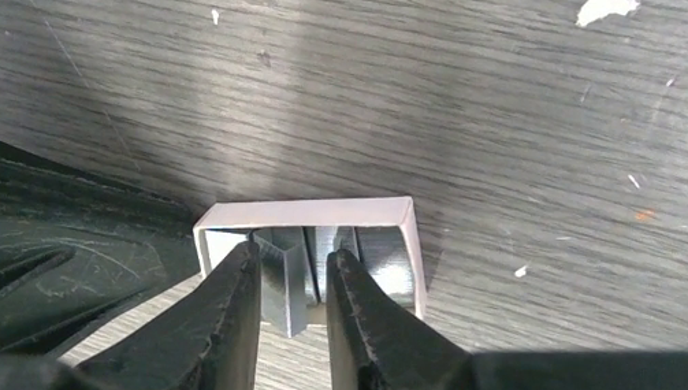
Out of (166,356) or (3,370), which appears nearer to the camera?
(3,370)

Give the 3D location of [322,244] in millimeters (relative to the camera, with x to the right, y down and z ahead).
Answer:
(-5, 12, 144)

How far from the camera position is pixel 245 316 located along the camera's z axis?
109 mm

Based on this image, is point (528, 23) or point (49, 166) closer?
point (528, 23)

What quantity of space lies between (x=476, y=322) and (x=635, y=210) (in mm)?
48

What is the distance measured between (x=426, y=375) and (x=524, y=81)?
74mm

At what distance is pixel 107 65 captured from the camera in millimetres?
150

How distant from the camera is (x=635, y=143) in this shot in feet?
0.41

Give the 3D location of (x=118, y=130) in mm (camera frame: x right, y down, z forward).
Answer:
(-62, -18, 159)

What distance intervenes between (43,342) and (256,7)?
9.7cm

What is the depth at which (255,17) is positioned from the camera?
0.439 ft

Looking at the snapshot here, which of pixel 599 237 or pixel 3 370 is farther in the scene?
pixel 599 237

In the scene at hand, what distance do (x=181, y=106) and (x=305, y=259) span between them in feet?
0.17

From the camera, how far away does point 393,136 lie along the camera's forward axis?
138mm

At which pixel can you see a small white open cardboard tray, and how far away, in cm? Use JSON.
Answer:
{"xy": [305, 214], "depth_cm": 14.5}

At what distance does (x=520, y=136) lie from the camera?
5.14 inches

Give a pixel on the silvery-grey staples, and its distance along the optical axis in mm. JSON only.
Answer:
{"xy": [285, 288], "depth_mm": 148}

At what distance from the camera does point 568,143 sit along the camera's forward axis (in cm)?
12.8

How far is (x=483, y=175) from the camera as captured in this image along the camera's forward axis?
0.448 feet
